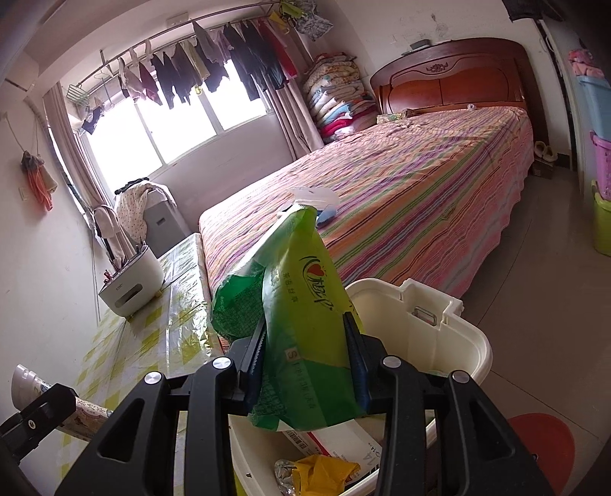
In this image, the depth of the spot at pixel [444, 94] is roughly 1.31 metres.
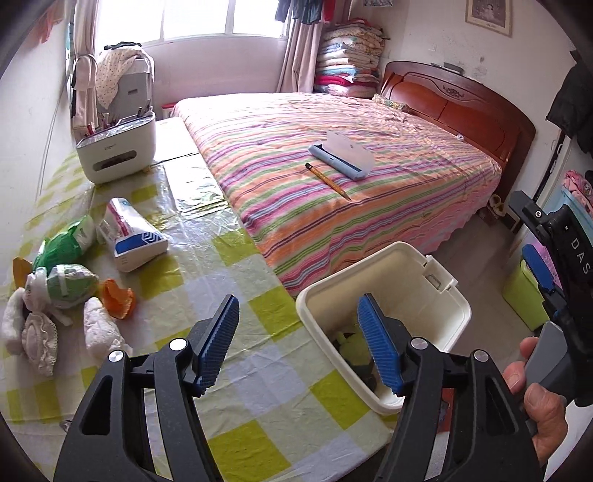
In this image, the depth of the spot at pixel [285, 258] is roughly 0.34 metres.
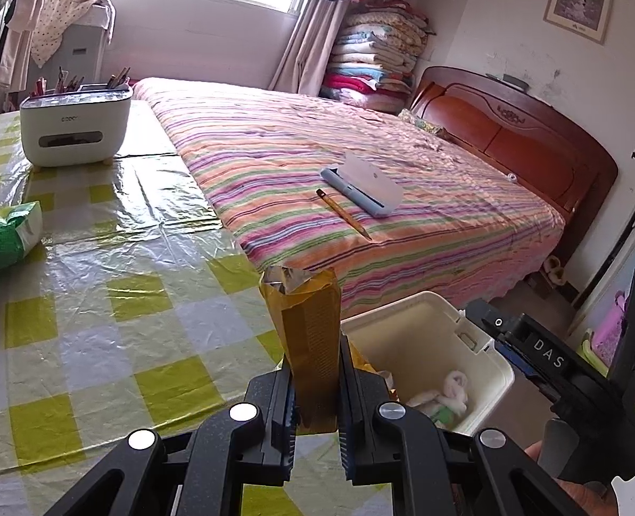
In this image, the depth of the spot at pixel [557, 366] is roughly 0.14 metres.
